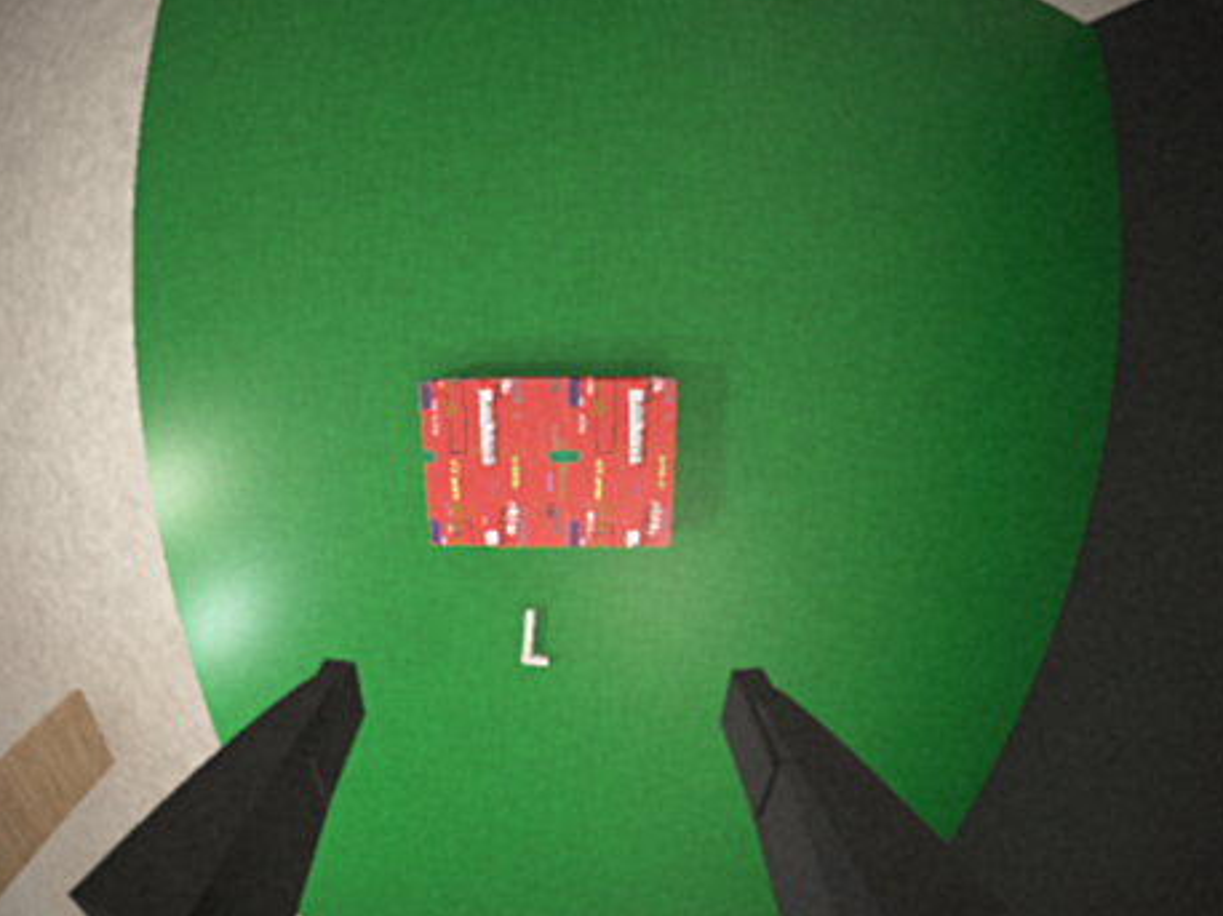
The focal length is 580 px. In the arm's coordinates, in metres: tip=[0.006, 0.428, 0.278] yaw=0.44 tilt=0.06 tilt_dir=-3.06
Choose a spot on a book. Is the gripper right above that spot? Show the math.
Book: at (548, 460)
Spot straight below the gripper: (570, 459)
Error right in the picture ~ -0.015 m
Error up in the picture ~ -0.002 m
Picture right, in the arm's axes = (cos(yaw), sin(yaw)) = (cos(0.44), sin(0.44)) = (0.905, 0.426)
Picture up, in the arm's axes = (-sin(yaw), cos(yaw)) = (-0.426, 0.905)
Move = error right * picture right + error up * picture up = -0.015 * (0.905, 0.426) + (-0.002) * (-0.426, 0.905) = (-0.013, -0.008) m
New position = tip + move = (0.006, 0.428) + (-0.013, -0.008) = (-0.007, 0.420) m
Length of the move = sqrt((-0.013)**2 + (-0.008)**2) = 0.015 m
Lined up (within 0.02 m)? 0.015 < 0.02, so yes
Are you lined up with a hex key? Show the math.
Hex key: at (530, 639)
Spot straight below the gripper: (570, 459)
Error right in the picture ~ -0.028 m
Error up in the picture ~ -0.157 m
Picture right, in the arm's axes = (cos(yaw), sin(yaw)) = (cos(0.44), sin(0.44)) = (0.905, 0.426)
Picture up, in the arm's axes = (-sin(yaw), cos(yaw)) = (-0.426, 0.905)
Move = error right * picture right + error up * picture up = -0.028 * (0.905, 0.426) + (-0.157) * (-0.426, 0.905) = (0.042, -0.154) m
New position = tip + move = (0.006, 0.428) + (0.042, -0.154) = (0.048, 0.274) m
Length of the move = sqrt(0.042**2 + (-0.154)**2) = 0.160 m
Lined up (within 0.02 m)? 0.160 >= 0.02, so no
